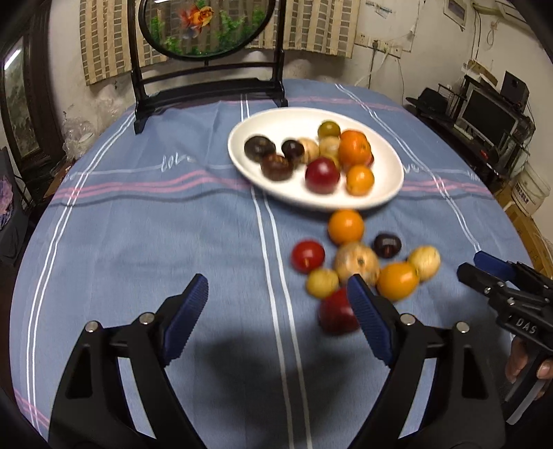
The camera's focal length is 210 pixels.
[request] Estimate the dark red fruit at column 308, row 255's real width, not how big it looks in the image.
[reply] 1.2 inches
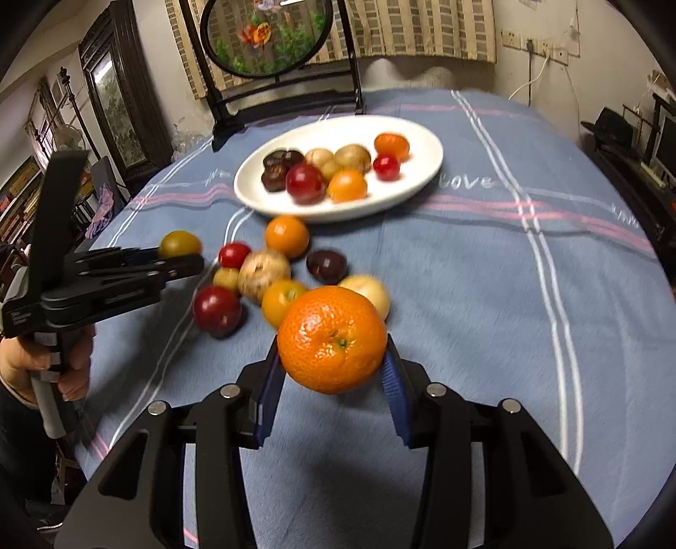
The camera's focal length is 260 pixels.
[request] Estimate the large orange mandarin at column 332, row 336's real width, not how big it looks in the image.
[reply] 1.7 inches
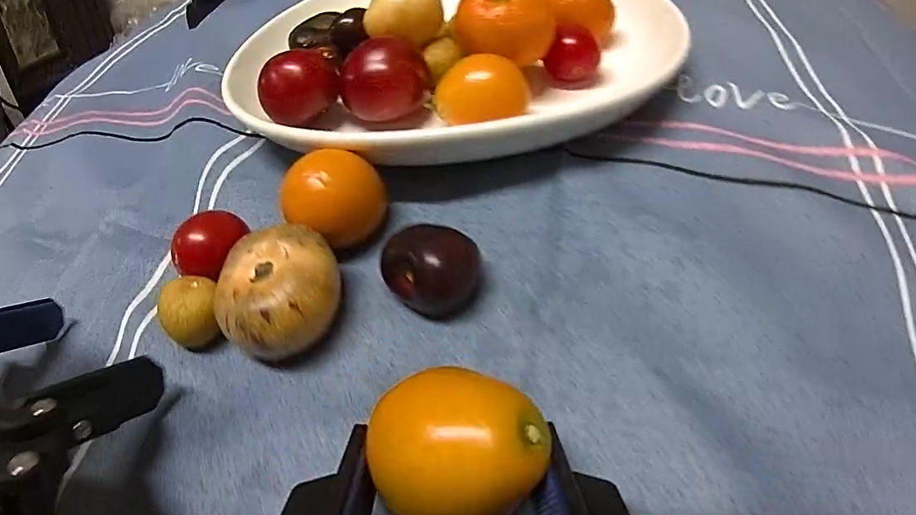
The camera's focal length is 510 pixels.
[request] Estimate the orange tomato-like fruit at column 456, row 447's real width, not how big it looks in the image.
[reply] 1.4 inches
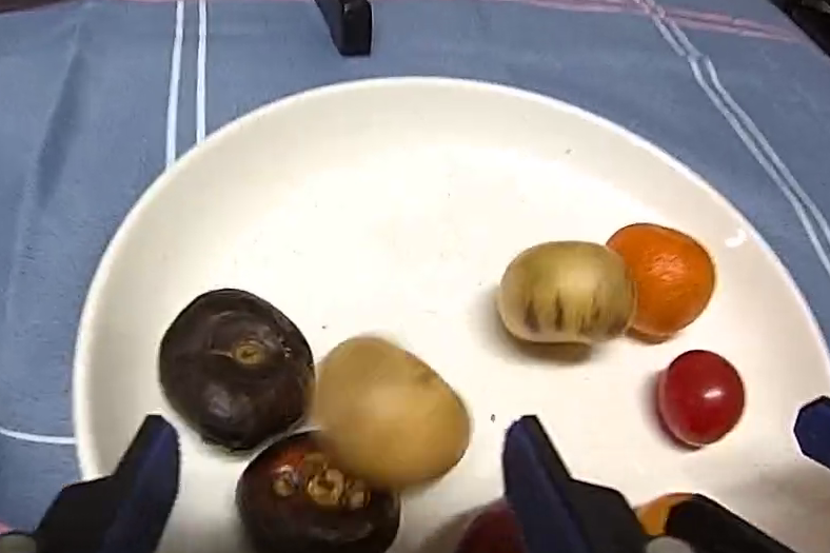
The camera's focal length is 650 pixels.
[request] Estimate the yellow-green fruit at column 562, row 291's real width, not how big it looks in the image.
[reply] 1.2 inches
